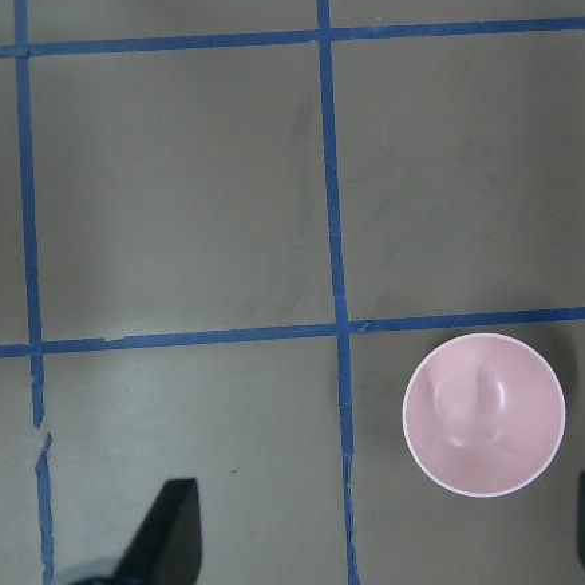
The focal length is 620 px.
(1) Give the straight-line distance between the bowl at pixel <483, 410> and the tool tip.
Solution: 14.5 in
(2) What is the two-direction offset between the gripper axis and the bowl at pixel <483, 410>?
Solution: 4.1 in to the right / 3.8 in down
